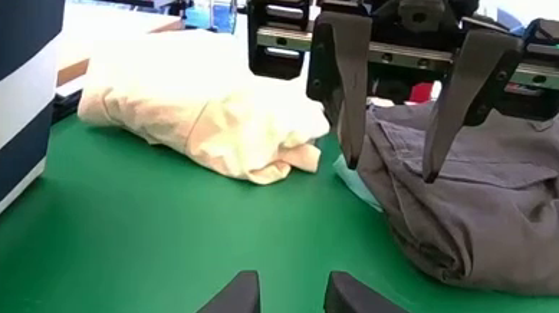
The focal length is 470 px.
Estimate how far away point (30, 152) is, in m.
0.437
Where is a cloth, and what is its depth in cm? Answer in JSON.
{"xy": [171, 86], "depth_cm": 54.0}
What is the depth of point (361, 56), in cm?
23.7
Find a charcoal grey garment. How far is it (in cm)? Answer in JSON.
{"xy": [552, 213], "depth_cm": 40.1}
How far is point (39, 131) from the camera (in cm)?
43.7
